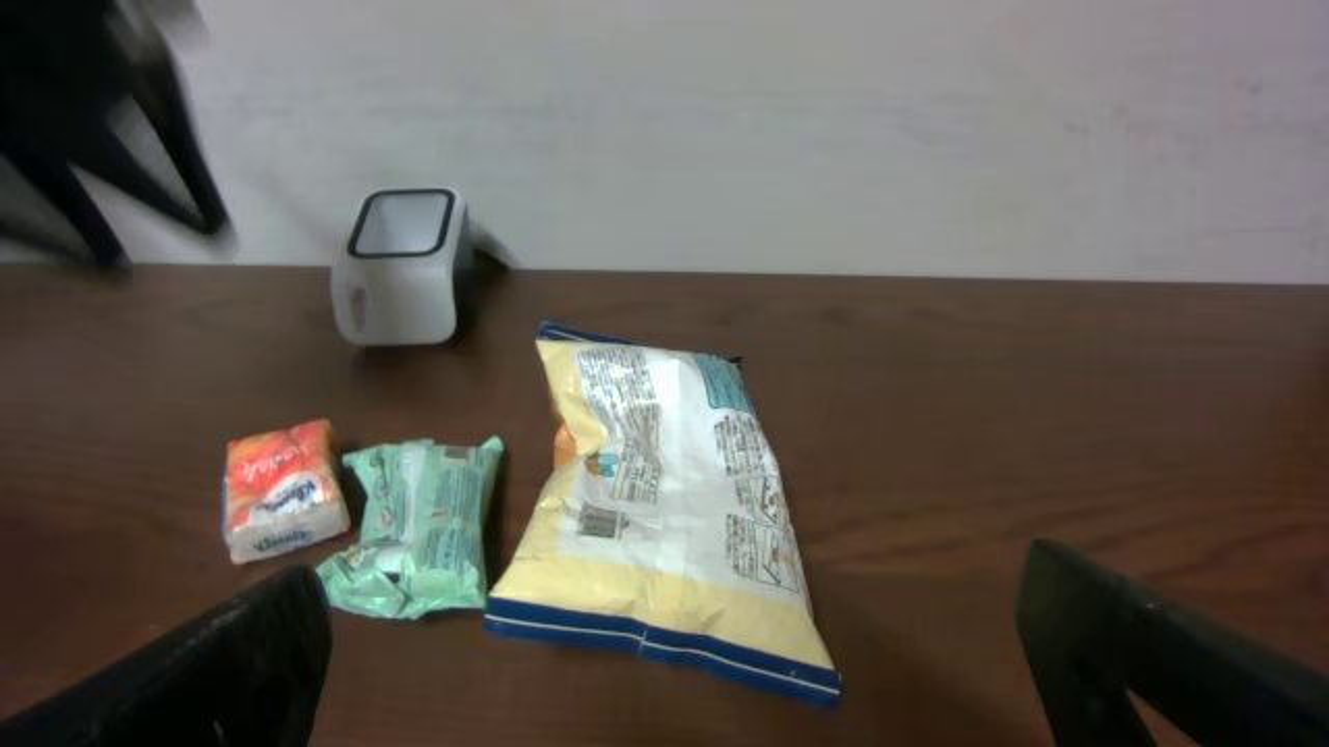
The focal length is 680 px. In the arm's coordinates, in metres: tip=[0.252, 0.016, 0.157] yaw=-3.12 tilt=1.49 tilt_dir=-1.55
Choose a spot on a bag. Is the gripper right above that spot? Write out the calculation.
Bag: at (657, 567)
Going straight down, the gripper lands: below the picture
Error right in the picture ≈ -0.003 m
Error up in the picture ≈ 0.113 m
Picture right, in the arm's axes = (cos(yaw), sin(yaw)) = (cos(-3.12), sin(-3.12)) = (-1.000, -0.022)
Picture up, in the arm's axes = (-sin(yaw), cos(yaw)) = (0.022, -1.000)
Move = error right × picture right + error up × picture up = -0.003 × (-1.000, -0.022) + 0.113 × (0.022, -1.000) = (0.005, -0.113) m
Target = tip + move = (0.252, 0.016) + (0.005, -0.113) = (0.257, -0.097) m
Distance to move = √(0.005² + (-0.113)²) = 0.113 m
Lined up (within 0.02 m)? 0.113 ≥ 0.02, so no
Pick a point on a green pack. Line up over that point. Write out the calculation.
Green pack: at (408, 571)
Going straight down, the gripper lands: below the picture
Error right in the picture ≈ -0.106 m
Error up in the picture ≈ 0.134 m
Picture right, in the arm's axes = (cos(yaw), sin(yaw)) = (cos(-3.12), sin(-3.12)) = (-1.000, -0.022)
Picture up, in the arm's axes = (-sin(yaw), cos(yaw)) = (0.022, -1.000)
Move = error right × picture right + error up × picture up = -0.106 × (-1.000, -0.022) + 0.134 × (0.022, -1.000) = (0.109, -0.132) m
Target = tip + move = (0.252, 0.016) + (0.109, -0.132) = (0.361, -0.116) m
Distance to move = √(0.109² + (-0.132)²) = 0.171 m
Lined up to begin with (within 0.02 m)? 0.171 ≥ 0.02, so no
